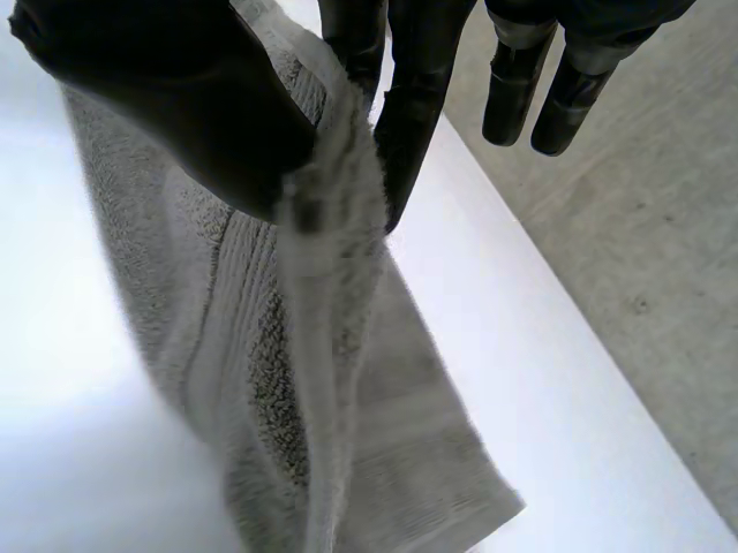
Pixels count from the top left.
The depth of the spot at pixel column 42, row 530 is 0.186 m.
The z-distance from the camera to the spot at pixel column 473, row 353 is 0.437 m.
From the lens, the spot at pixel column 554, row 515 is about 0.365 m away.
